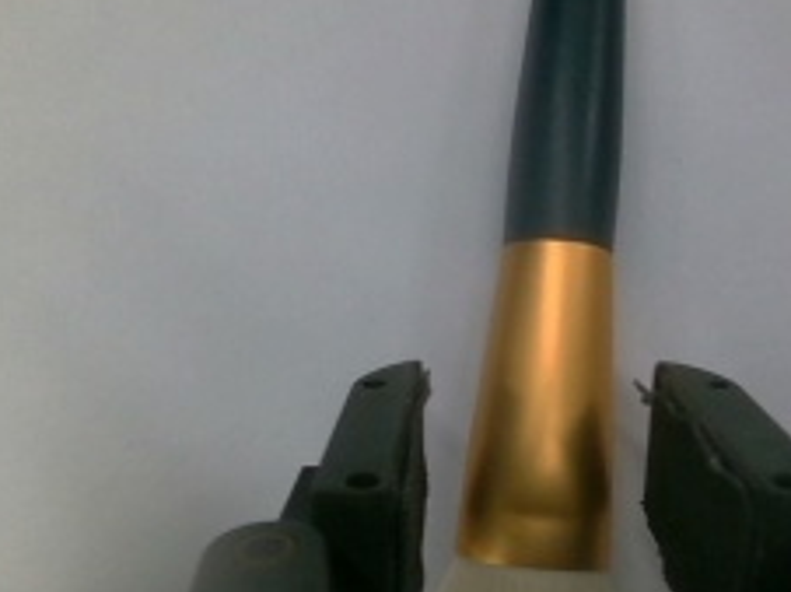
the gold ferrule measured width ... 1.9 centimeters
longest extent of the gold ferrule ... 4.6 centimeters
